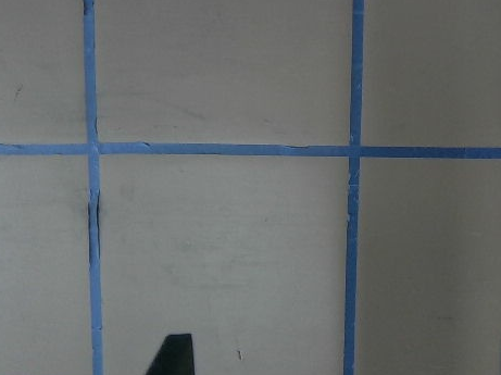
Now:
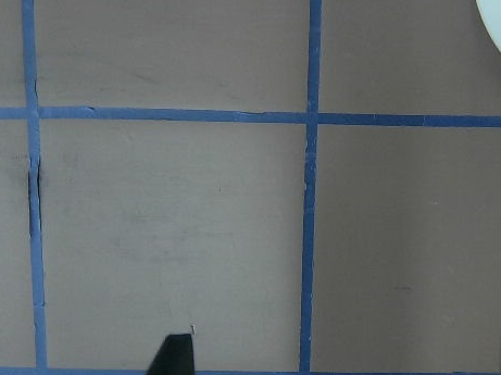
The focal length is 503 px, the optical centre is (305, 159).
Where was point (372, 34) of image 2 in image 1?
[412, 69]
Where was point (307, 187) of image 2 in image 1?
[350, 218]
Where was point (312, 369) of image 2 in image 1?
out of view
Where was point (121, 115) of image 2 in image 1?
[173, 150]
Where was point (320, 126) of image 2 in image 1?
[362, 159]
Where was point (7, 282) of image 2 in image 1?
[68, 306]
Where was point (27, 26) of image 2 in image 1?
[89, 69]
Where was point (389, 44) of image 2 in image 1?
[430, 78]
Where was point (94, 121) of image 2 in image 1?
[148, 155]
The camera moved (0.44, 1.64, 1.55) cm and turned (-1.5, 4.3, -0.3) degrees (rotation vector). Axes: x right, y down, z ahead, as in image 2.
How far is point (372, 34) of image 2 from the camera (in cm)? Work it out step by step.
Same point in image 1: (412, 69)
Lens distortion: small
With the camera's turn undone = (412, 69) rotated by (1.5, -4.3, 0.3) degrees = (374, 57)
Parallax in y = 57 - 34 = 23 px
Pixels from centre = 57 - 159 = -102 px
Depth = (focal length * move down - pixels from centre * move ahead) / parallax = (503 * 1.64 - (-102) * 1.55) / 23 = (824.92 - (-158.1)) / 23 = 983.02 / 23 = 42.7 cm
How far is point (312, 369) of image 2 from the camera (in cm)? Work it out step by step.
Same point in image 1: out of view, so can't triangulate
Estimated depth ~ 46.3 cm
